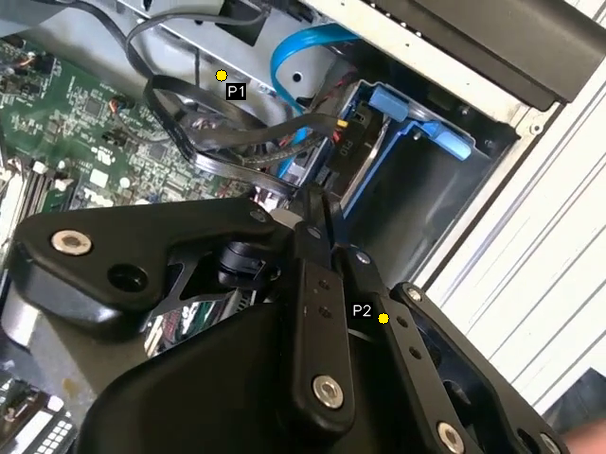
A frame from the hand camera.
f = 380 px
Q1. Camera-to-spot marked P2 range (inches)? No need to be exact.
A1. 4

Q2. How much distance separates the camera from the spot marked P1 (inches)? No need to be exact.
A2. 11

